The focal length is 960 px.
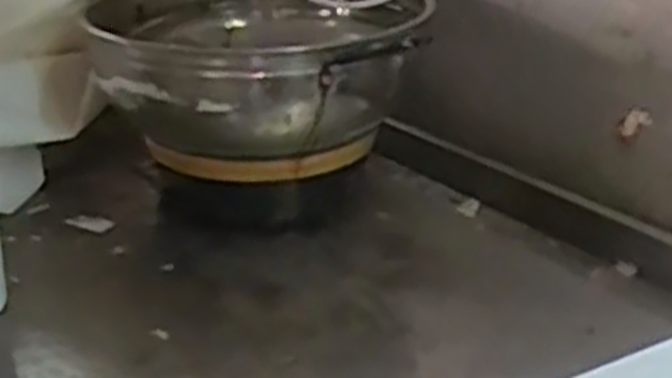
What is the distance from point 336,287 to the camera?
2.588ft

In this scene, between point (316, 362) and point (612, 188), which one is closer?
point (316, 362)

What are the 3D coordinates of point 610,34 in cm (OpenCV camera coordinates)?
(22.6, -12.7, 80.7)

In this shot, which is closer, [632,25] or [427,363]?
[427,363]

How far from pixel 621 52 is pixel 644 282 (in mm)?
203

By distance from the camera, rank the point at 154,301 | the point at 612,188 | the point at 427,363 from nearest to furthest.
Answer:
the point at 427,363 < the point at 154,301 < the point at 612,188

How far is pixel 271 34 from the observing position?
0.95 meters

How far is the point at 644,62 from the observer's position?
0.79 metres

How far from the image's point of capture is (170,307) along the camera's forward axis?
0.77 m

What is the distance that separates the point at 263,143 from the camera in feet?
2.60

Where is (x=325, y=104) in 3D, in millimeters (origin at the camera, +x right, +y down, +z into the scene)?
(-8, -67, 762)

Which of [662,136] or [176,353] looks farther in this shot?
[662,136]

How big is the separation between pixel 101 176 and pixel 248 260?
8.39 inches

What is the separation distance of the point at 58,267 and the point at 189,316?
0.431 ft

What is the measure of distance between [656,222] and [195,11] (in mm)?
479

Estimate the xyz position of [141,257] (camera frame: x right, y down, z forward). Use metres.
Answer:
(-0.170, 0.060, 0.832)

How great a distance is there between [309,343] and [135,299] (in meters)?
0.15

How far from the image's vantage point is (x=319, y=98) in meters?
0.76

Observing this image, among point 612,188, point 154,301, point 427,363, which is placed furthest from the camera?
point 612,188

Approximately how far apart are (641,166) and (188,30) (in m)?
0.45

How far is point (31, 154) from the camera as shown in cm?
89.3

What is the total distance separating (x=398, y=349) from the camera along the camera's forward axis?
715 mm

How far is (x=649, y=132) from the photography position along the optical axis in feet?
2.68
